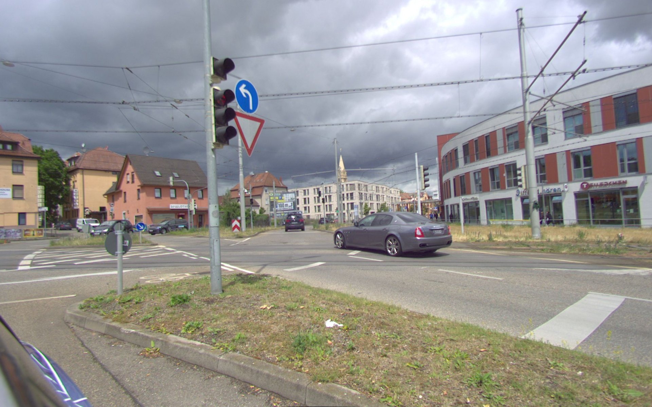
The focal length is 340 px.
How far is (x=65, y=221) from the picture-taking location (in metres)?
65.9

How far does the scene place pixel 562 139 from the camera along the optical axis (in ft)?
107

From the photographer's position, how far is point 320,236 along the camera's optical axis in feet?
81.6

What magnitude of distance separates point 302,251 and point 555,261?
28.4 ft

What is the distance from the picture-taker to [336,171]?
4008cm

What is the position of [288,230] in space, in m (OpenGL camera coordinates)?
(-2.81, -2.30, -28.89)

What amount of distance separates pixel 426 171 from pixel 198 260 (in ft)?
35.4

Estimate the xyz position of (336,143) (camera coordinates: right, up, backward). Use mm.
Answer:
(1865, 6826, -40433)

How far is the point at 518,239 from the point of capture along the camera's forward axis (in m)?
18.1

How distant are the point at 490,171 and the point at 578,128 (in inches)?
414

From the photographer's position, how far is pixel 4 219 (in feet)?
113

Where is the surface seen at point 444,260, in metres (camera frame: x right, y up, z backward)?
(3.75, -1.73, -10.28)

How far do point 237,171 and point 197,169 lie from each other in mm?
30488

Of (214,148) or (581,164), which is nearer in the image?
(214,148)

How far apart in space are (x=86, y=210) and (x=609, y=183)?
75.1 metres

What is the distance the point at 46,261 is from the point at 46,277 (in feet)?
14.0

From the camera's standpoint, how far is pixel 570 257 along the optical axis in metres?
10.2

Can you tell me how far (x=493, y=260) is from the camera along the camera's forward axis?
10.0 meters

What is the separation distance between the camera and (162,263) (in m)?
10.8

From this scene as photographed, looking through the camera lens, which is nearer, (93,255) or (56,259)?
(56,259)

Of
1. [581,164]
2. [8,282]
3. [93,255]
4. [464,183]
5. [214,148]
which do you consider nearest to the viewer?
[214,148]

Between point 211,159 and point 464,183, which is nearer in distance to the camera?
point 211,159

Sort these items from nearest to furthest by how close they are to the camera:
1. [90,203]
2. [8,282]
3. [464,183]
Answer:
[8,282] < [464,183] < [90,203]
